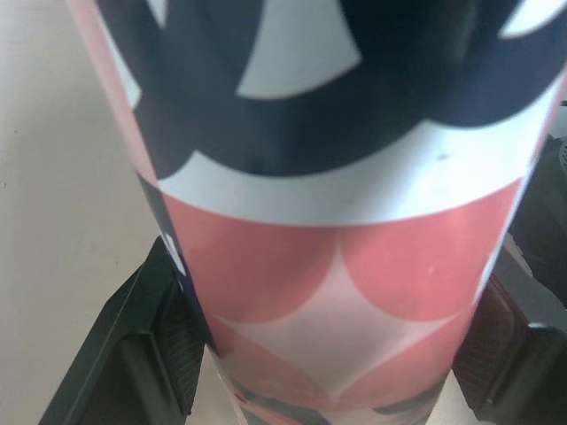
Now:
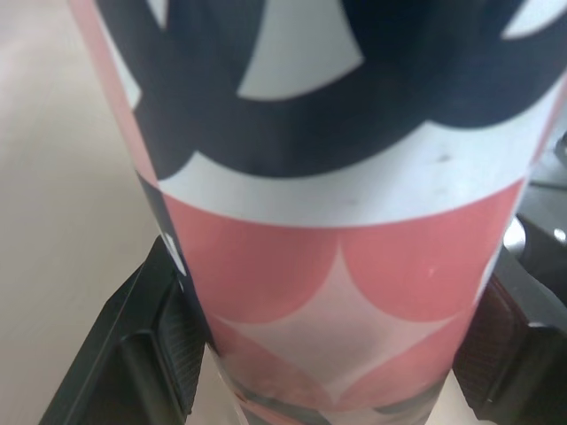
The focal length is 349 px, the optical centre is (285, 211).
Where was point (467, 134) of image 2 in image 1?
moved
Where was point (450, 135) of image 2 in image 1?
moved
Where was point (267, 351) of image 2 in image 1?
moved
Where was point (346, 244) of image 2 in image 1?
moved
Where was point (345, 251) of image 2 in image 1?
moved
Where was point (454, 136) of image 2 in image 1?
moved
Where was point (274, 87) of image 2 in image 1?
moved
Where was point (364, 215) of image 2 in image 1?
moved
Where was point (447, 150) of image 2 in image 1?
moved
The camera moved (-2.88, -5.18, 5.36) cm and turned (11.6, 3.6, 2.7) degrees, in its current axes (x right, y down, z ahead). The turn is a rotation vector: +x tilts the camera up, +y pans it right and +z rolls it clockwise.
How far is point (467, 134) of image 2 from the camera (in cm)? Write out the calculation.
Match in image 1: it moved, so can't triangulate
Depth ≈ 4.2 cm
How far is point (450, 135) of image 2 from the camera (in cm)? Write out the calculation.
Match in image 1: it moved, so can't triangulate
Depth ≈ 4.2 cm
